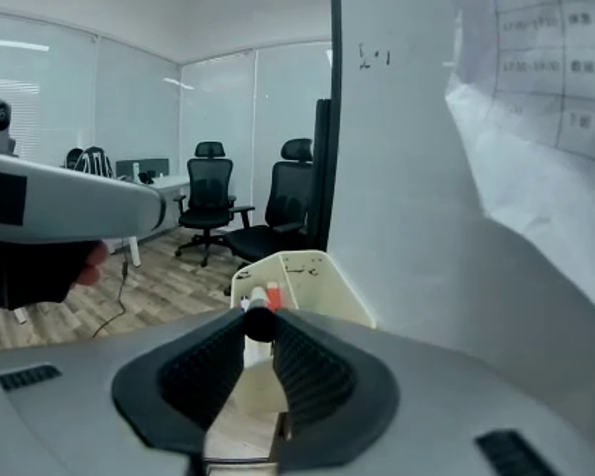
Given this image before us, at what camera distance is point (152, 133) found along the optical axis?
1917 millimetres

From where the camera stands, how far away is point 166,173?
88.98 inches

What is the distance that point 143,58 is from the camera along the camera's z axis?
144.5 centimetres

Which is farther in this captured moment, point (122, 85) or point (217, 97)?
point (217, 97)

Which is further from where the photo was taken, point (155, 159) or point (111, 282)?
point (155, 159)

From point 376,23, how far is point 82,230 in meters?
0.226

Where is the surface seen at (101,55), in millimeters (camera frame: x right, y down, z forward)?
(-1760, -1664, 1025)

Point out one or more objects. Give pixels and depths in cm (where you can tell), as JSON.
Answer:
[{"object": "cream tray", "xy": [312, 275], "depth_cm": 23.9}, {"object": "dark marker", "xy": [259, 322]}, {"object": "whiteboard", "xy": [394, 176], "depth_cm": 13.9}]

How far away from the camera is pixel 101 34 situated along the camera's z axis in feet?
2.968

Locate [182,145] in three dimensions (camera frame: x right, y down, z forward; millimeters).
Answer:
(-1481, -1196, 2348)

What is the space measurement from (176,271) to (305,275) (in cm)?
188.7

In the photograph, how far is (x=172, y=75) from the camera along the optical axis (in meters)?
1.876

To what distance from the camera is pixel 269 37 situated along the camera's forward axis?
5.482ft

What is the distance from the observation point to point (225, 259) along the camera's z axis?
204.1 centimetres

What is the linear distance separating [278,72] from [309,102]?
47.7 cm

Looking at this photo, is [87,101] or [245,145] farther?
[245,145]

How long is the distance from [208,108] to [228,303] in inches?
85.63

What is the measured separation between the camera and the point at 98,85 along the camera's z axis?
113.6 cm
